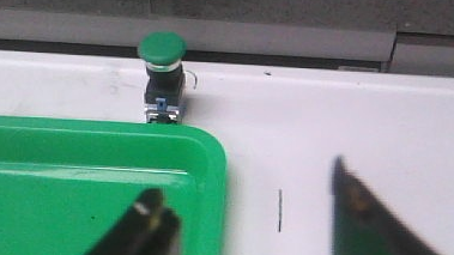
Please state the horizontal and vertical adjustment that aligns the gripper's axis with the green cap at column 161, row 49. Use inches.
2.7 inches left, 3.2 inches down.
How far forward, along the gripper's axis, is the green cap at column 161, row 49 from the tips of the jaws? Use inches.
13.5 inches.
